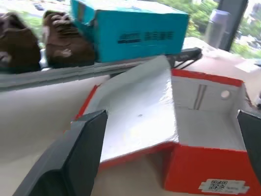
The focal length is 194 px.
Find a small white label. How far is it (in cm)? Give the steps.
Pixel: (224, 186)
Endpoints: (200, 185), (248, 188)
Size in the image = sqrt((248 - 200)^2 + (188 - 185)^2) = 48 px
Physical size ≈ 6.3 cm
Depth = focal length * physical size / size in the image = 194 * 6.3 / 48 = 25.5 cm
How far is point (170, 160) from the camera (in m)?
0.229
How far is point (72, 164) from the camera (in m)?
0.065
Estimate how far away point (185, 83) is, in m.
0.378
